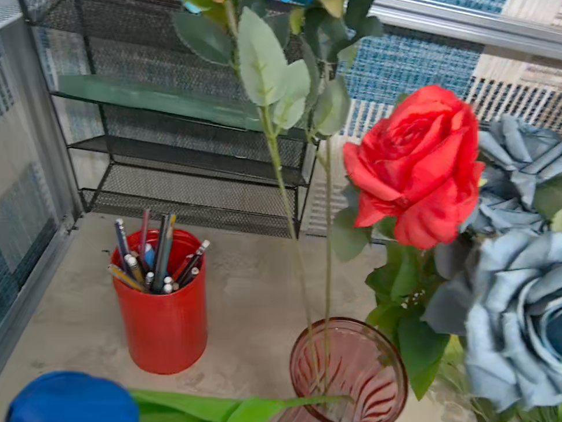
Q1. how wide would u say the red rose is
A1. 7 centimeters

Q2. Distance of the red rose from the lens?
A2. 22 centimeters

